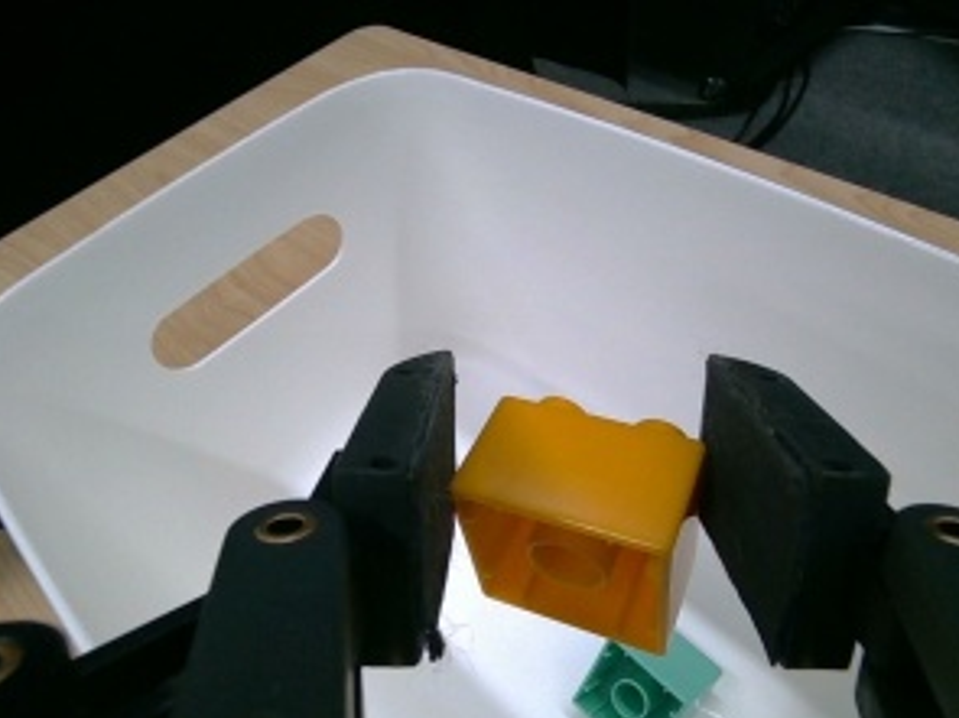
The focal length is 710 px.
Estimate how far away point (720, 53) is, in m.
1.412
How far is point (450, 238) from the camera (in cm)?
29.5
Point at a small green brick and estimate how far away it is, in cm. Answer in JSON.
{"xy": [642, 693], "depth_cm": 23.8}
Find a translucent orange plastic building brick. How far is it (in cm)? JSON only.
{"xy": [583, 514], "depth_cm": 9.5}
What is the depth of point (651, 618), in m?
0.098
